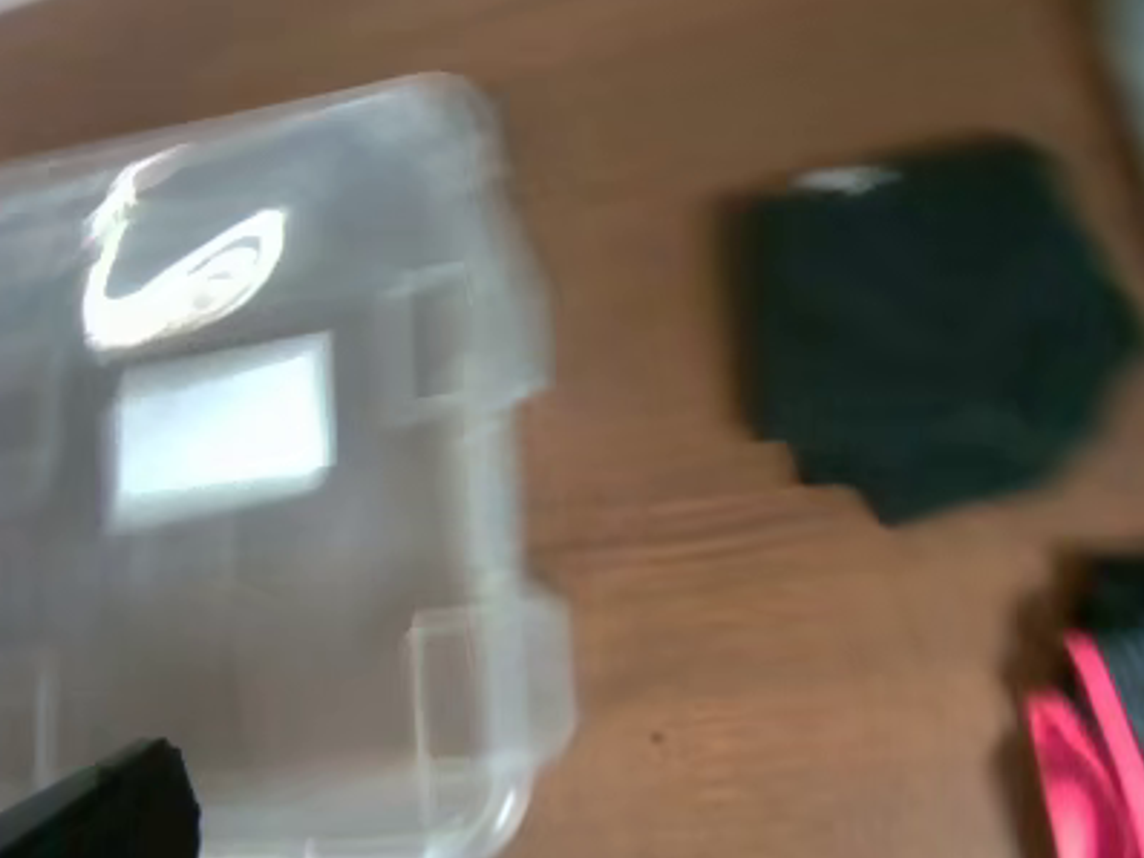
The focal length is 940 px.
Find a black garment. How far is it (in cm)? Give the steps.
Pixel: (940, 321)
Edge pixels: (747, 370), (1120, 295)
Size in the image = sqrt((1120 - 747)**2 + (370 - 295)**2) = 380 px
Actual size ~ 15.8 cm
Distance from the camera = focal length * actual size / size in the image = 940 * 15.8 / 380 = 39.1 cm
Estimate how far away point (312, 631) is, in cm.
46.2
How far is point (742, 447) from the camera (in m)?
0.435
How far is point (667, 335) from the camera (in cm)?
45.3
